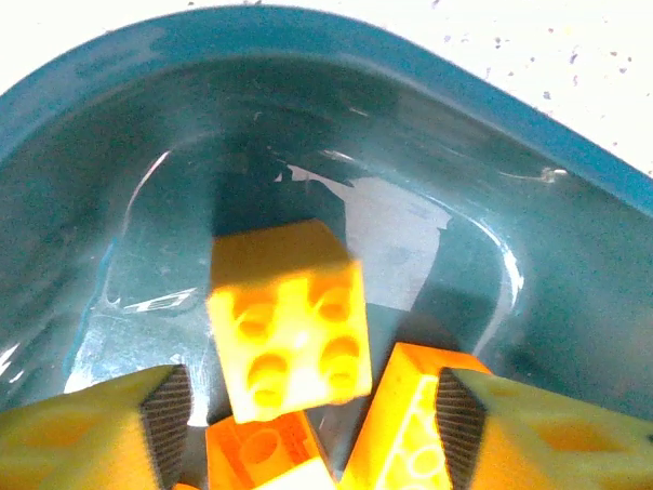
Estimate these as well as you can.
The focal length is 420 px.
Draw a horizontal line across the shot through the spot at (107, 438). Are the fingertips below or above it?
Above
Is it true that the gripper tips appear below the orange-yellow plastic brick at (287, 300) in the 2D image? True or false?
True
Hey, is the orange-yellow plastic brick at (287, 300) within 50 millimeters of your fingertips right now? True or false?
True
